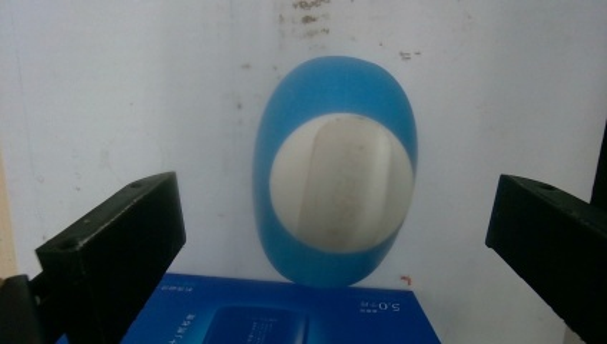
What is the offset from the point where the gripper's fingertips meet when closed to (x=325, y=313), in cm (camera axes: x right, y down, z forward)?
(0.7, 10.0, 12.0)

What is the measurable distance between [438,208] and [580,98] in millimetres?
136

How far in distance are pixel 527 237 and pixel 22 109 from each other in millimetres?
355

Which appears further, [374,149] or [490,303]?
[490,303]

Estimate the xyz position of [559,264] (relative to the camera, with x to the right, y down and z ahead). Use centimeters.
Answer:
(5.8, 2.1, 7.0)

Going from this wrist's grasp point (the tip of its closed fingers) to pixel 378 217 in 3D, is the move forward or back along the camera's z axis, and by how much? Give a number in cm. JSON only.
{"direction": "back", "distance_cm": 4.9}

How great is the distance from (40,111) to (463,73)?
349 millimetres

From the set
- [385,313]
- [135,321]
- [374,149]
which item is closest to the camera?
[374,149]

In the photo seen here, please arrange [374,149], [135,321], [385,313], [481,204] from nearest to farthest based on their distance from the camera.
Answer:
1. [374,149]
2. [135,321]
3. [385,313]
4. [481,204]

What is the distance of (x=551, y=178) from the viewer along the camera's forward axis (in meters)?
0.25

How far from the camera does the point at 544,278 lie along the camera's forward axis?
0.244 feet

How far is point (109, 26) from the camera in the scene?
0.25 meters

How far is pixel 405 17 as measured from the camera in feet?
0.77

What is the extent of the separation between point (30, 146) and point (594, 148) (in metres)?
0.47

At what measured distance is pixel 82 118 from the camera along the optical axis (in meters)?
0.26

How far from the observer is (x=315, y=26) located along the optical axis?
23.9cm

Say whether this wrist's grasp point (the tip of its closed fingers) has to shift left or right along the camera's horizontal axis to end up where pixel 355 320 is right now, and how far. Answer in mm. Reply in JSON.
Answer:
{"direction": "right", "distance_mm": 28}

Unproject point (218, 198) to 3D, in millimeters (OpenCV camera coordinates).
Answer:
(-72, 23, 266)

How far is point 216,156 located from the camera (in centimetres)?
26.0

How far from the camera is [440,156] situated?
25.1cm

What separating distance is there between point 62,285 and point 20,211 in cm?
30.3

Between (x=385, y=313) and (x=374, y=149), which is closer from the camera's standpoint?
(x=374, y=149)

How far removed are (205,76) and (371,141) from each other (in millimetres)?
222

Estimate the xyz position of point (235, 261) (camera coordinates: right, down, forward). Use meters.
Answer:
(-0.059, 0.080, 0.274)

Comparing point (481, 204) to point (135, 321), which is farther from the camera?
point (481, 204)

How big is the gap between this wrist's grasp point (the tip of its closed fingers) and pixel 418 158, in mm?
164

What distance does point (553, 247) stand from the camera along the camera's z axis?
0.07m
